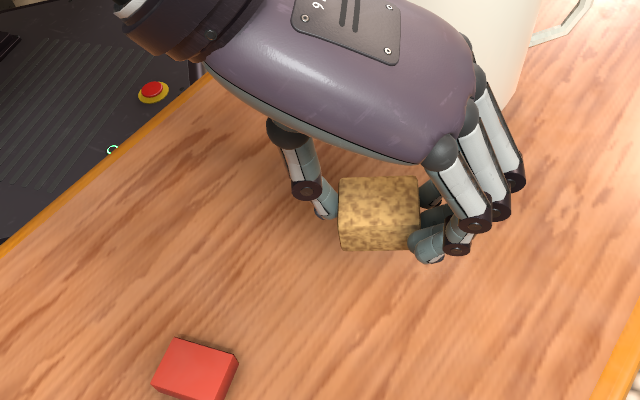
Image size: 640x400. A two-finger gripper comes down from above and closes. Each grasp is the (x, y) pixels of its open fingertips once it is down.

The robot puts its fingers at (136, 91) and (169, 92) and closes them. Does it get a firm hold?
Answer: Yes

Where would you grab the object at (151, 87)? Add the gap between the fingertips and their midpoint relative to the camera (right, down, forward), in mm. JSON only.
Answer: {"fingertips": [[135, 99], [171, 84]], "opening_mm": 59, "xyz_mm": [-255, -165, 847]}

